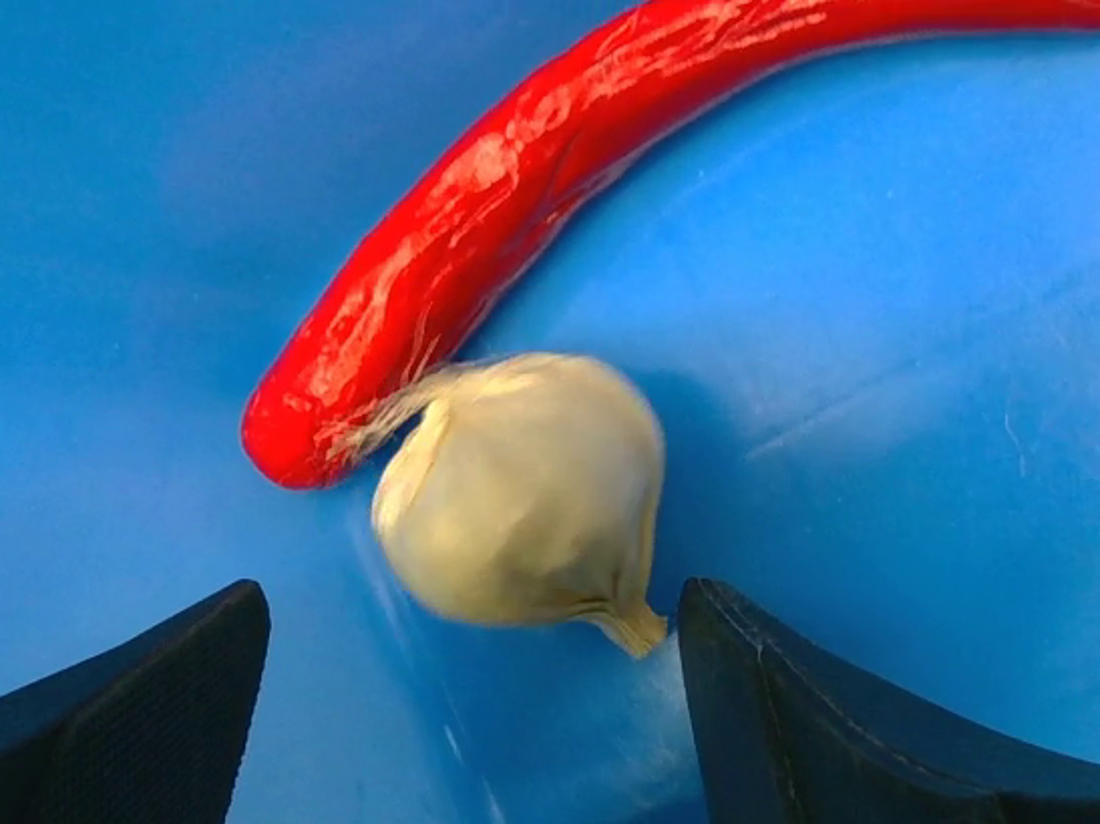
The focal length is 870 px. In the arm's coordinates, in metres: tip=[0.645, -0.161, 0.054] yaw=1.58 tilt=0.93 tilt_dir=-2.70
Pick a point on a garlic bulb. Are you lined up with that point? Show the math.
Garlic bulb: pixel (515, 499)
Spot straight below the gripper: (472, 597)
Gap right in the picture ≈ 0.015 m
Gap up in the picture ≈ 0.018 m
Picture right, in the arm's axes = (cos(yaw), sin(yaw)) = (cos(1.58), sin(1.58)) = (-0.009, 1.000)
Picture up, in the arm's axes = (-sin(yaw), cos(yaw)) = (-1.000, -0.009)
Move = gap right * picture right + gap up * picture up = 0.015 * (-0.009, 1.000) + 0.018 * (-1.000, -0.009) = (-0.018, 0.015) m
Goal = tip + move = (0.645, -0.161) + (-0.018, 0.015) = (0.627, -0.146) m
Length of the move = sqrt((-0.018)^2 + 0.015^2) = 0.023 m
Lined up (within 0.02 m)? 0.023 >= 0.02, so no
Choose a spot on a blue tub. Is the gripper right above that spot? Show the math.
Blue tub: pixel (966, 288)
Spot straight below the gripper: (472, 597)
Gap right in the picture ≈ 0.073 m
Gap up in the picture ≈ 0.050 m
Picture right, in the arm's axes = (cos(yaw), sin(yaw)) = (cos(1.58), sin(1.58)) = (-0.009, 1.000)
Picture up, in the arm's axes = (-sin(yaw), cos(yaw)) = (-1.000, -0.009)
Move = gap right * picture right + gap up * picture up = 0.073 * (-0.009, 1.000) + 0.050 * (-1.000, -0.009) = (-0.051, 0.073) m
Goal = tip + move = (0.645, -0.161) + (-0.051, 0.073) = (0.594, -0.088) m
Length of the move = sqrt((-0.051)^2 + 0.073^2) = 0.089 m
Lined up (within 0.02 m)? 0.089 >= 0.02, so no
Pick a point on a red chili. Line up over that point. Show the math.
Red chili: pixel (686, 47)
Spot straight below the gripper: (472, 597)
Gap right in the picture ≈ 0.036 m
Gap up in the picture ≈ 0.086 m
Picture right, in the arm's axes = (cos(yaw), sin(yaw)) = (cos(1.58), sin(1.58)) = (-0.009, 1.000)
Picture up, in the arm's axes = (-sin(yaw), cos(yaw)) = (-1.000, -0.009)
Move = gap right * picture right + gap up * picture up = 0.036 * (-0.009, 1.000) + 0.086 * (-1.000, -0.009) = (-0.086, 0.035) m
Goal = tip + move = (0.645, -0.161) + (-0.086, 0.035) = (0.559, -0.126) m
Length of the move = sqrt((-0.086)^2 + 0.035^2) = 0.093 m
Lined up already (within 0.02 m)? 0.093 >= 0.02, so no
